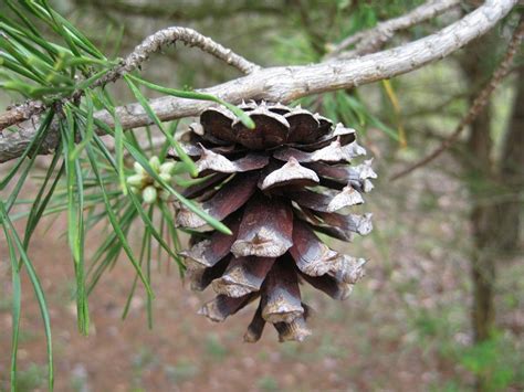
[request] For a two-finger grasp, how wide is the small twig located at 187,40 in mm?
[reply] It measures about 3 millimetres.
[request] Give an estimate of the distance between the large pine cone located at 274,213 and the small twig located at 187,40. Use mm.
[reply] I get 48 millimetres.
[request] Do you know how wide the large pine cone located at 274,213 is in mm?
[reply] My estimate is 46 millimetres.
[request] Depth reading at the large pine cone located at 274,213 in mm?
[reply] Maybe 196 millimetres.
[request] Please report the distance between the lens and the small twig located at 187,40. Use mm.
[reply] Approximately 197 millimetres.
